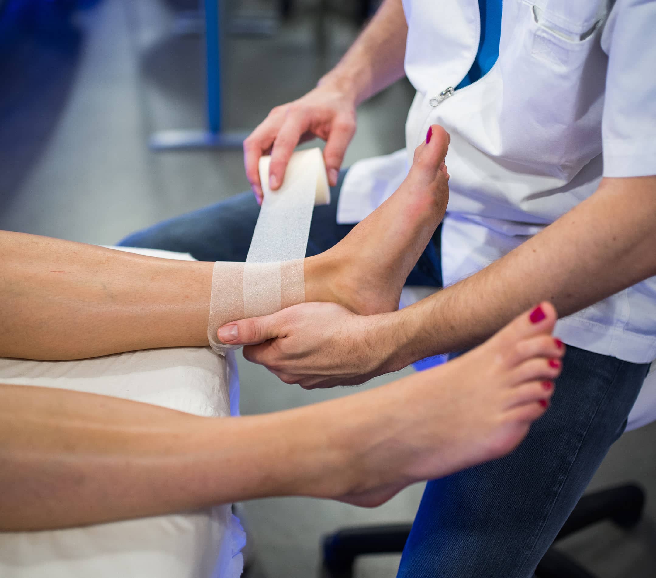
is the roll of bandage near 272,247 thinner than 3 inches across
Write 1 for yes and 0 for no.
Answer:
1
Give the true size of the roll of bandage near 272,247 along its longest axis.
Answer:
7.9 inches or so.
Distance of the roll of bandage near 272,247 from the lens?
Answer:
The roll of bandage near 272,247 sits about 33.3 inches away.
